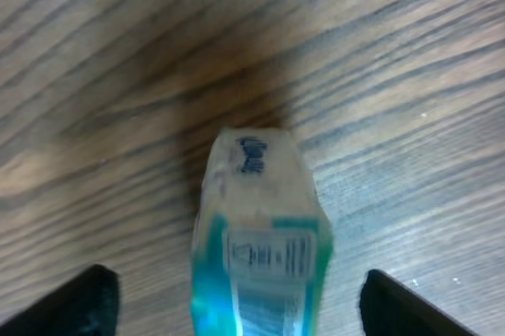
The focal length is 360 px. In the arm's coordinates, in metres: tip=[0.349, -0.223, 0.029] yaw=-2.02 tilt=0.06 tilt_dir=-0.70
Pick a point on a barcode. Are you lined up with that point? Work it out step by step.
Barcode: at (270, 311)
Where the gripper would land: (232, 285)
Gap right in the image ≈ 0.008 m
Gap up in the image ≈ 0.008 m, ignoring height (the point only appears below the landing spot because of the viewpoint)
Image right, in the arm's axes = (cos(yaw), sin(yaw)) = (cos(-2.02), sin(-2.02)) = (-0.434, -0.901)
Image up, in the arm's axes = (-sin(yaw), cos(yaw)) = (0.901, -0.434)
Move = gap right * image right + gap up * image up = 0.008 * (-0.434, -0.901) + 0.008 * (0.901, -0.434) = (0.004, -0.011) m
Goal = tip + move = (0.349, -0.223) + (0.004, -0.011) = (0.353, -0.234) m
Distance to move = sqrt(0.004^2 + (-0.011)^2) = 0.012 m
Lined up (within 0.02 m)? 0.012 < 0.02, so yes
